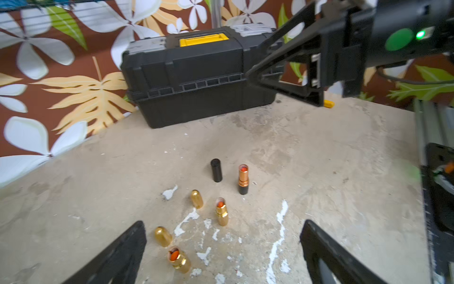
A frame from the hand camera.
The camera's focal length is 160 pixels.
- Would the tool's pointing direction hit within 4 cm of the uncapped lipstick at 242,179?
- no
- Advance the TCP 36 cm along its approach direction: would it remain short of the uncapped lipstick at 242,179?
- no
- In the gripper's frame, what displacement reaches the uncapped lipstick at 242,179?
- right 3.0 cm, down 9.4 cm, forward 15.4 cm
